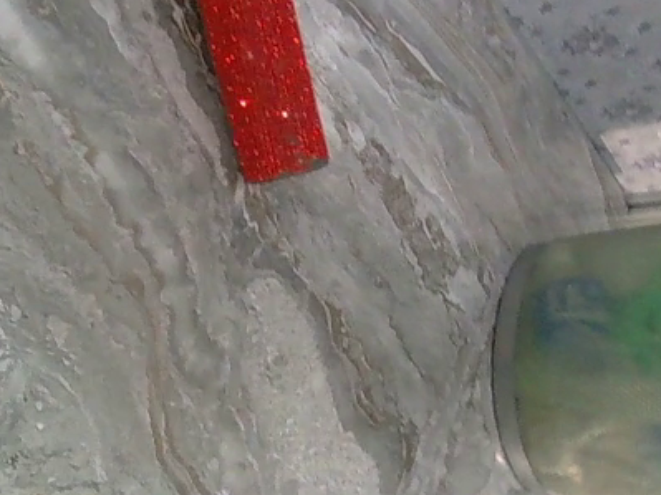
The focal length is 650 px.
Estimate the distance between the camera and point (398, 351). A rough figure will do. -> approx. 0.38 metres
please estimate depth for point (227, 37)
A rough figure will do. -> approx. 0.27 metres
Depth estimate for point (600, 17), please. A rough figure will do. -> approx. 0.56 metres
What's the camera's distance to point (33, 452)? A rough figure will do. -> approx. 0.21 metres
Estimate the real-world distance between point (398, 351) and point (519, 307). A rough figure will do. -> approx. 0.14 metres
